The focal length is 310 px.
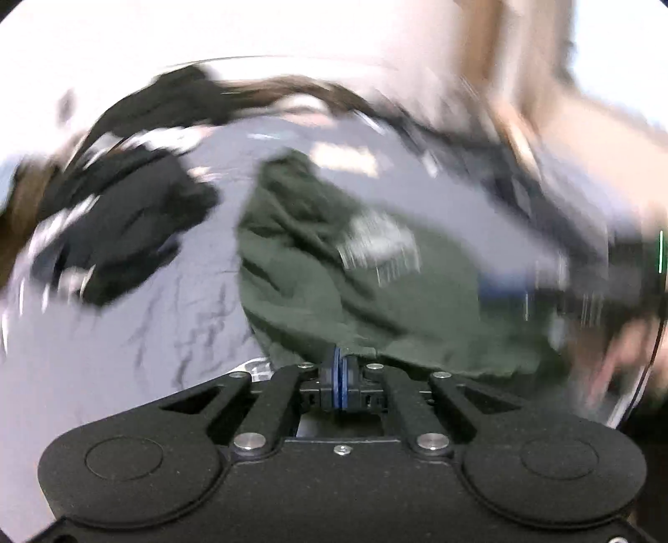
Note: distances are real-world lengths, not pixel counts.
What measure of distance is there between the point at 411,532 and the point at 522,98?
2.00m

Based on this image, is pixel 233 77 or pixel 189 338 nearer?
pixel 189 338

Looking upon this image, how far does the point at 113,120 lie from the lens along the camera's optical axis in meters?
1.00

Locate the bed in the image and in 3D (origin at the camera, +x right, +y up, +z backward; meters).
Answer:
[159, 326], at (-0.243, -0.066, -0.362)

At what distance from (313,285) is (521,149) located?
1.31 metres

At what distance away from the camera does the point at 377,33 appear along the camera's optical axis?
1526mm

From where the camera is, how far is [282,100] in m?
1.32

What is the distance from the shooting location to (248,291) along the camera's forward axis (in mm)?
412

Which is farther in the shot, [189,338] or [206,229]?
[206,229]

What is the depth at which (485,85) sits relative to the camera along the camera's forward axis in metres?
1.65

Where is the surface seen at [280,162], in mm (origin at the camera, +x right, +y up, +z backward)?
(-100, 185, -477)

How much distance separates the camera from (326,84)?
138.8 centimetres

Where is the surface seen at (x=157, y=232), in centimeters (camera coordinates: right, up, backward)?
(-29.8, 7.2, -43.9)

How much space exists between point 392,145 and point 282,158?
2.344 ft

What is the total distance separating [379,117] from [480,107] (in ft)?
3.15

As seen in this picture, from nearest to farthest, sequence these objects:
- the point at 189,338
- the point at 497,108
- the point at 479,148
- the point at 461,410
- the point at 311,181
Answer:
the point at 461,410 < the point at 189,338 < the point at 311,181 < the point at 479,148 < the point at 497,108

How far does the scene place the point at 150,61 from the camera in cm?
112.0

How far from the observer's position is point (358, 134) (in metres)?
1.14
